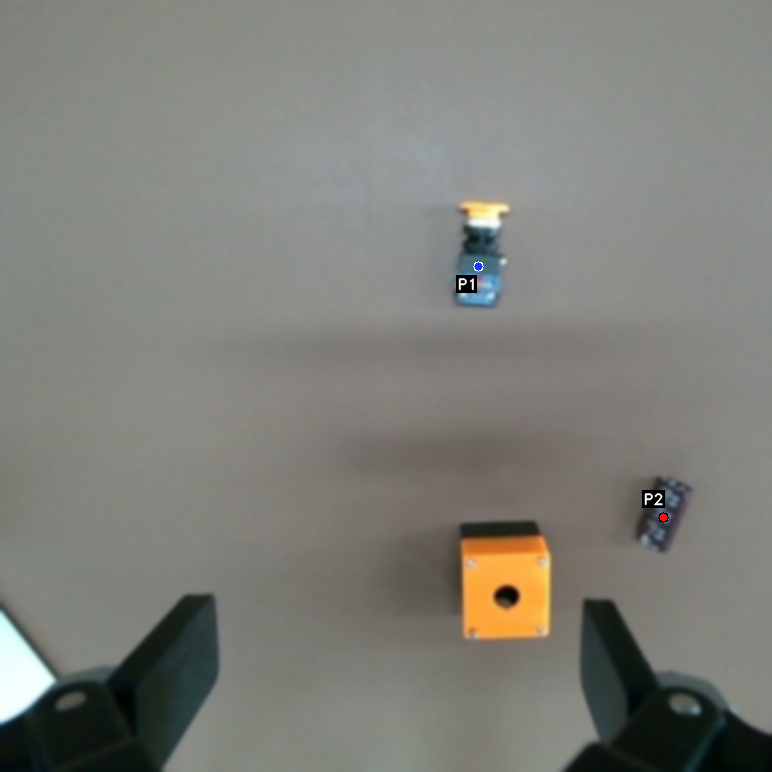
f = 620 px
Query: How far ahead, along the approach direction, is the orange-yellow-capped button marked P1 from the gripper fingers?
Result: 0.341 m
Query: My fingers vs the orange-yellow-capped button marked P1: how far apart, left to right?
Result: right: 0.039 m
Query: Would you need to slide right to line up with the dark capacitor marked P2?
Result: yes
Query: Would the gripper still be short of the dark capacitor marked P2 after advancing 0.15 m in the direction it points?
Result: yes
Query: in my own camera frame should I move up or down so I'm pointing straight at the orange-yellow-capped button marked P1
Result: up
